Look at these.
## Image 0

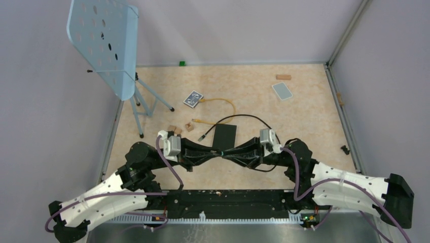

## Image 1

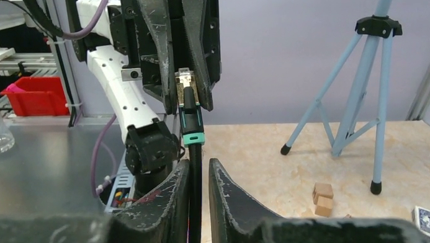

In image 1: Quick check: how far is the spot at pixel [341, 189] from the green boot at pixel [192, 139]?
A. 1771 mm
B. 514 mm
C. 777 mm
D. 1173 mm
B.
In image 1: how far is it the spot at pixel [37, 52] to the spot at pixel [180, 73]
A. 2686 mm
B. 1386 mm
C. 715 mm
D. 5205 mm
B.
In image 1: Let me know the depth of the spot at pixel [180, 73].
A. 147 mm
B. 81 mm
A.
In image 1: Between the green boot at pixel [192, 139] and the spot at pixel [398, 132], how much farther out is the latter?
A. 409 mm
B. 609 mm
B.
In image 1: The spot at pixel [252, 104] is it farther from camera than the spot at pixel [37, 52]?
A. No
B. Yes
A.
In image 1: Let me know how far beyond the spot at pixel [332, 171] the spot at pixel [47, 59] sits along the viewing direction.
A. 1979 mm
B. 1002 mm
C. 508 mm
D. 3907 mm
C.
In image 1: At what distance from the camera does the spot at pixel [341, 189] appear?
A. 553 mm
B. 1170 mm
A.
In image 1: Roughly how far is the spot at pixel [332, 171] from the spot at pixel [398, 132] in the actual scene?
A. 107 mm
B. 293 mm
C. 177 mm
B.
